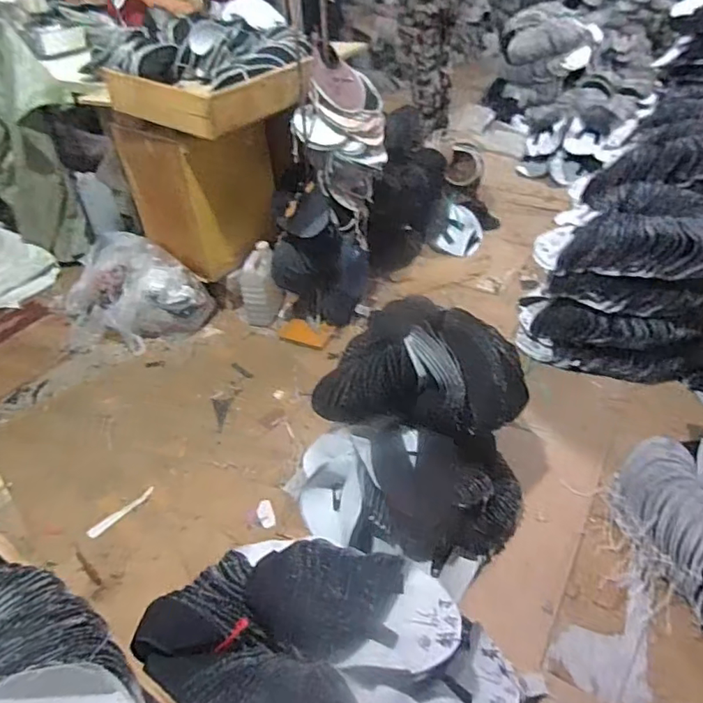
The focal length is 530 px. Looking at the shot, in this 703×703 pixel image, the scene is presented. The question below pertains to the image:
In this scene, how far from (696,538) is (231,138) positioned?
155.8cm

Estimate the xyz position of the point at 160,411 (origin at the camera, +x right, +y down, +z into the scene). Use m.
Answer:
(-0.567, 0.177, 1.569)

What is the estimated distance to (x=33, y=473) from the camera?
1.375 m

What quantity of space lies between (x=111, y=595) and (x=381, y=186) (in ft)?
5.438

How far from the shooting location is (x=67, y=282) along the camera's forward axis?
2.027 m

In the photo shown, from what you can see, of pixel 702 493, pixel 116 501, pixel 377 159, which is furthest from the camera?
pixel 377 159

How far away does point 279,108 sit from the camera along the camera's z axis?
155.9 centimetres

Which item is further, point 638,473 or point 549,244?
point 549,244

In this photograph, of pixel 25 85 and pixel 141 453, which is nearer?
pixel 141 453

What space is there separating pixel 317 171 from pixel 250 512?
99.2 cm

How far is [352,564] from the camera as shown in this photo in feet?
3.024

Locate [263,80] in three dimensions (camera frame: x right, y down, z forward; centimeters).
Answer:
(-24.6, -75.4, 147.0)

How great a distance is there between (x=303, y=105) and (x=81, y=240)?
115.9 centimetres

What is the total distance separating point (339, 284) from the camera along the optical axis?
1766mm

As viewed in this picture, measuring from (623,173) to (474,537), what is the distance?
1.223 m

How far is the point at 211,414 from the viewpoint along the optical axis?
61.69 inches

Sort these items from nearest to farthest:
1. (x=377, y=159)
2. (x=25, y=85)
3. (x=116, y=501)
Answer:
1. (x=116, y=501)
2. (x=377, y=159)
3. (x=25, y=85)

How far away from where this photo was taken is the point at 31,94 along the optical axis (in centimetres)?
181.9

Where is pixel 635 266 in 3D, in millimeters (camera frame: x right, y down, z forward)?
(772, -233, 1439)

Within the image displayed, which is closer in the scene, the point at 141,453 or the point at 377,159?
the point at 141,453

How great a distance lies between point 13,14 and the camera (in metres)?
2.009

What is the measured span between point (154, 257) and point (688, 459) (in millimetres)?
1638

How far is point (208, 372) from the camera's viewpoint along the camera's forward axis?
1.697 metres
